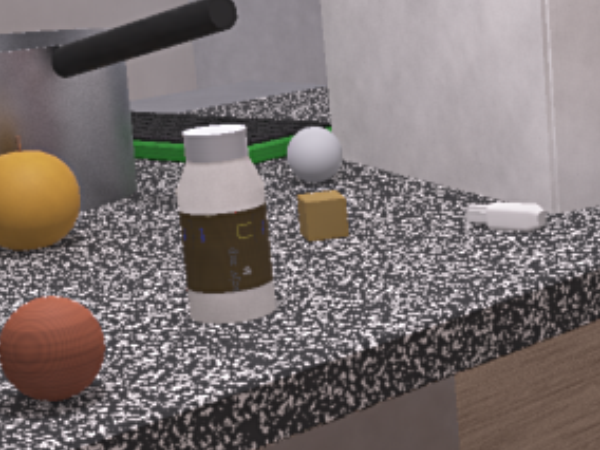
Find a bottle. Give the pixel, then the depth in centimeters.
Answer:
[225,229], 68.6 centimeters

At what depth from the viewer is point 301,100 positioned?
1.514 meters

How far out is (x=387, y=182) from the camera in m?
1.015

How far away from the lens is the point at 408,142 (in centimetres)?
102.1

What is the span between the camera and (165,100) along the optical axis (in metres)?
2.621

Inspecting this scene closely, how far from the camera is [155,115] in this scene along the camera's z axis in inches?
53.60

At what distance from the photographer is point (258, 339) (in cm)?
66.4

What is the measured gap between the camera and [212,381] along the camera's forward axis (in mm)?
610

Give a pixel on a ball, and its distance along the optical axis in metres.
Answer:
(315, 155), 1.016 metres

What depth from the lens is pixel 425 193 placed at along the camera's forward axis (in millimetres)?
965
